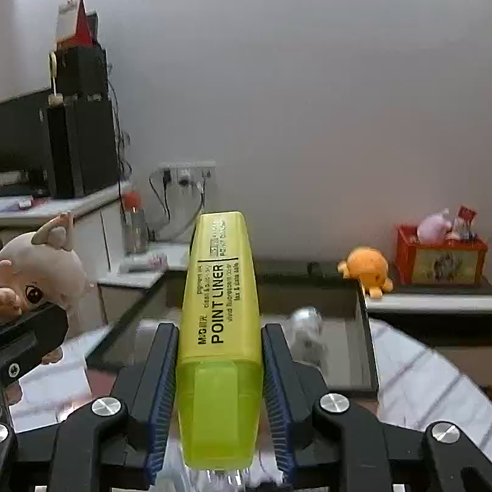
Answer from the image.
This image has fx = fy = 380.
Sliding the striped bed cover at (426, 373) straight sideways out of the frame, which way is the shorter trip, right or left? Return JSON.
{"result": "right"}
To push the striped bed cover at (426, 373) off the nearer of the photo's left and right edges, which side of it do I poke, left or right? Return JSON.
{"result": "left"}
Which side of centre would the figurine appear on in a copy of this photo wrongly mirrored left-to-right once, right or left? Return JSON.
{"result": "right"}
